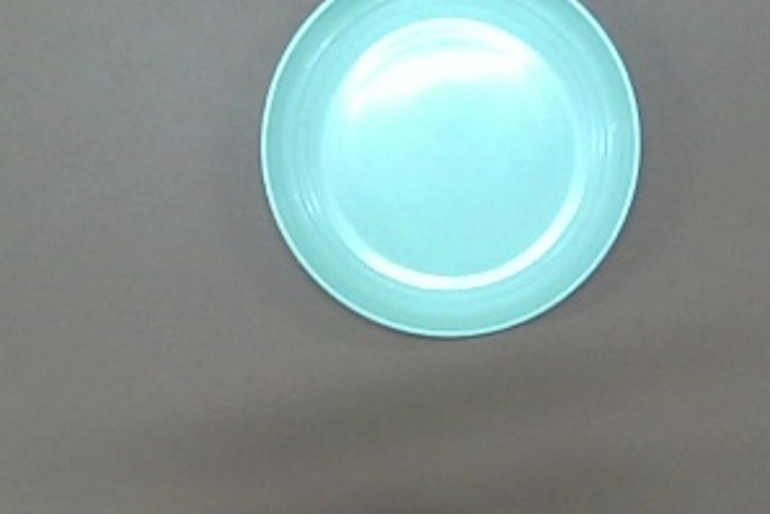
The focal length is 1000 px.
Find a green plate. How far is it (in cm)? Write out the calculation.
Position in the image: (448, 117)
Opposite edges: (262, 144), (639, 144)
Span in pixels = 639 - 262 = 377 px
True span ~ 19.7 cm
Depth = focal length * true span / span in pixels = 1000 * 19.7 / 377 = 52.3 cm
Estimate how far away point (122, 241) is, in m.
0.550
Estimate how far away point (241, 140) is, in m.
0.542
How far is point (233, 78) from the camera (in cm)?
53.7
